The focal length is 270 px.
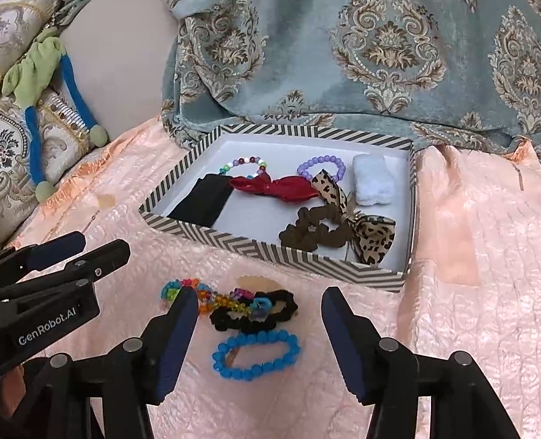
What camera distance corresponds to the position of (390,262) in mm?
247

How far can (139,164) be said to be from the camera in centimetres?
49.2

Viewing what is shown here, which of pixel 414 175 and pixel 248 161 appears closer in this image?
pixel 414 175

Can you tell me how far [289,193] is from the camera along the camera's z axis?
0.31 metres

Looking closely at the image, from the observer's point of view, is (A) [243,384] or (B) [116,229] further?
(B) [116,229]

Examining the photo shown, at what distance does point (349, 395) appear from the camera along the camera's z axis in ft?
0.55

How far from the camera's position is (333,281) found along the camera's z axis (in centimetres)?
24.9

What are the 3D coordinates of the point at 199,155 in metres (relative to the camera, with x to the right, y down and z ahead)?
(-0.118, -0.107, 0.424)

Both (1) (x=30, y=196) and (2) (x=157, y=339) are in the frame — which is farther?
(1) (x=30, y=196)

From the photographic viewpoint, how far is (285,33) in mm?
392

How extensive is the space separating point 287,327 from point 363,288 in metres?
0.08

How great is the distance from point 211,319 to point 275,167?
0.799 ft

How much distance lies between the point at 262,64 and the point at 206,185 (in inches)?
10.57

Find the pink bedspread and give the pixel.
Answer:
(490,308)

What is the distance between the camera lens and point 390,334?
0.20m

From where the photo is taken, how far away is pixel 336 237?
263 mm

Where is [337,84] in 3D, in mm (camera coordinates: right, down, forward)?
(117, -233, 408)

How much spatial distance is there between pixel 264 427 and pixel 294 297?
12.4 centimetres
